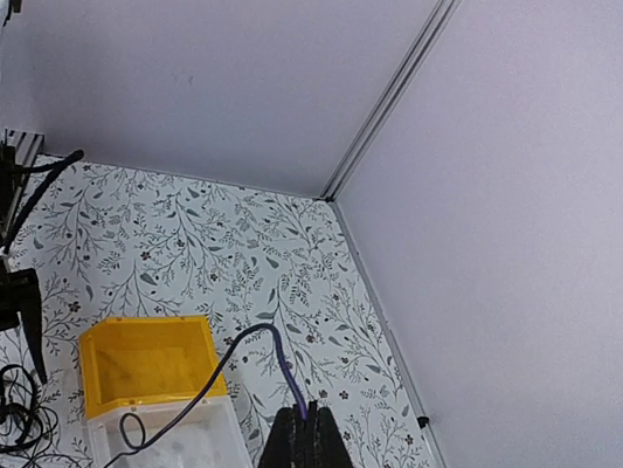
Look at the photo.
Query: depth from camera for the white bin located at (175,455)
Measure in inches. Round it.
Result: Approximately 18 inches
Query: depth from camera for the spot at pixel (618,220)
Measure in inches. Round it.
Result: Approximately 17 inches
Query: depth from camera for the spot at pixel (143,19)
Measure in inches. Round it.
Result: Approximately 24 inches
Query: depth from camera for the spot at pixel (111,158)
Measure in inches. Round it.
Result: Approximately 32 inches
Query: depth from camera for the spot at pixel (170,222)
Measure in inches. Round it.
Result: Approximately 29 inches
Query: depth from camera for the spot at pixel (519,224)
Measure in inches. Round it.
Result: Approximately 23 inches
